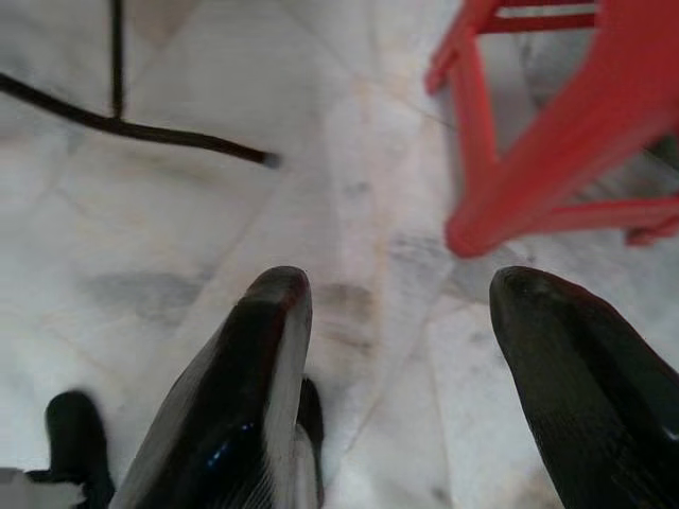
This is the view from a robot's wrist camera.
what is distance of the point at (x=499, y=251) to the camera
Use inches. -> 27.2 inches
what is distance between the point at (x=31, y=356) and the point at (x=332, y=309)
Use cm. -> 47.5 centimetres
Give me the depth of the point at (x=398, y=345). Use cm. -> 66.5 centimetres
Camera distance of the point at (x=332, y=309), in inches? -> 26.6 inches
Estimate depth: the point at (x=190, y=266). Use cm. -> 69.1 centimetres
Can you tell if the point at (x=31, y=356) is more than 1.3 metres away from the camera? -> No
